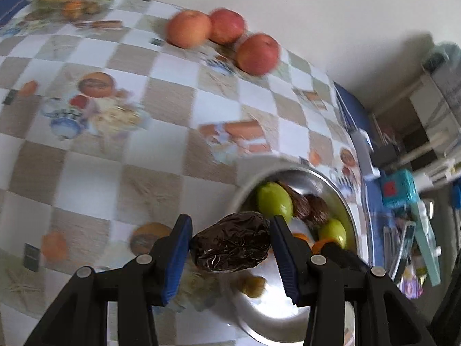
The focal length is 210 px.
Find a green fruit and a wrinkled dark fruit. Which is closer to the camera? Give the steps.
Green fruit: pixel (272, 199), depth ≈ 22.7 cm
Wrinkled dark fruit: pixel (237, 243), depth ≈ 11.4 cm
Comparison: 11.4 < 22.7
Answer: wrinkled dark fruit
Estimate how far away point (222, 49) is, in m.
0.349
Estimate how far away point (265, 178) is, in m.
0.237
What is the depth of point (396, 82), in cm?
48.7
